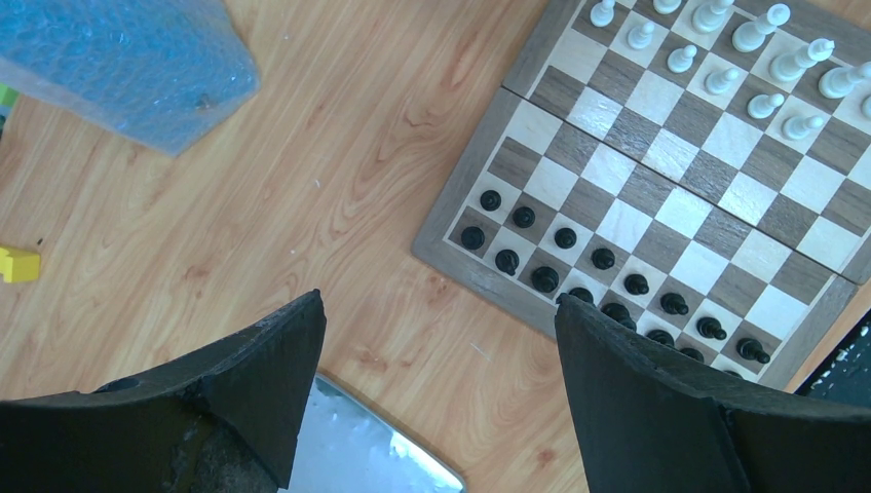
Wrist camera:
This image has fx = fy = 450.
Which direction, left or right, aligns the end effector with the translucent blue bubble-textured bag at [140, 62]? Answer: left
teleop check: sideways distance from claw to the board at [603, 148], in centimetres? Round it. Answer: 12cm right
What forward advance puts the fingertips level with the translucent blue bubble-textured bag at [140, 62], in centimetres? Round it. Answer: 19cm
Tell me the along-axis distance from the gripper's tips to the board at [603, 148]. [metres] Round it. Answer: 0.18m
